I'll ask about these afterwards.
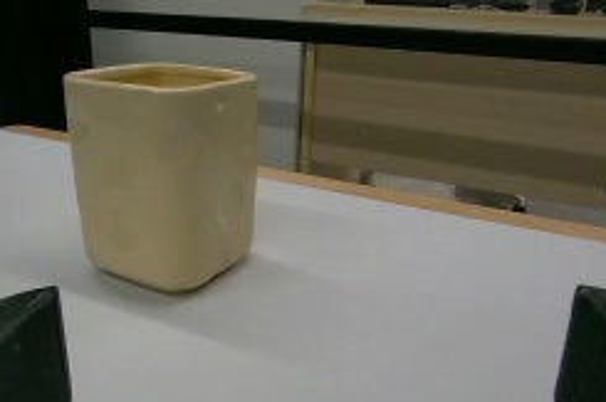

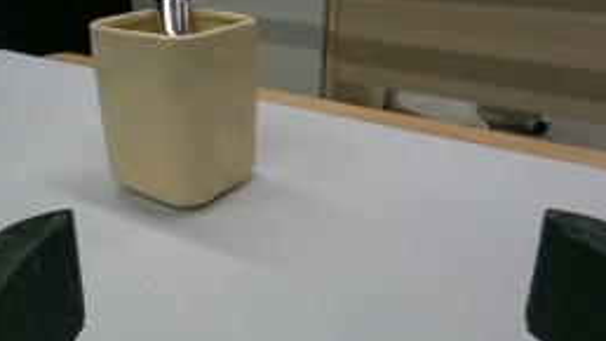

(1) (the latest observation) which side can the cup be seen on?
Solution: left
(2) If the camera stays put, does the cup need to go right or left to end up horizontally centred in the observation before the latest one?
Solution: right
